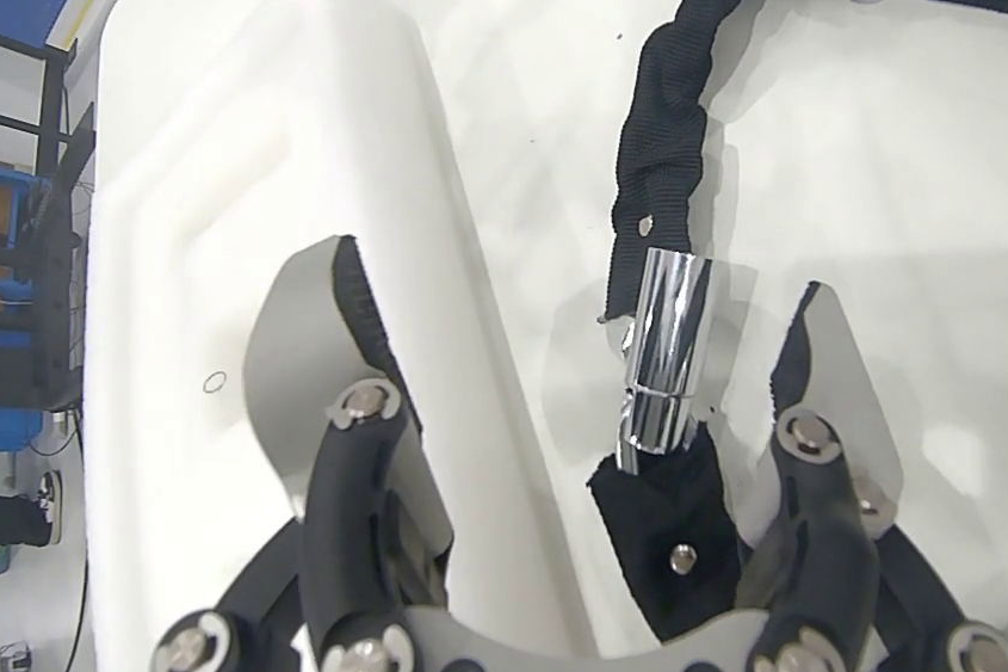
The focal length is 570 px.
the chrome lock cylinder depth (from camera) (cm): 13.7
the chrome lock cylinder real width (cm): 1.9
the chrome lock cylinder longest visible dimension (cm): 4.9
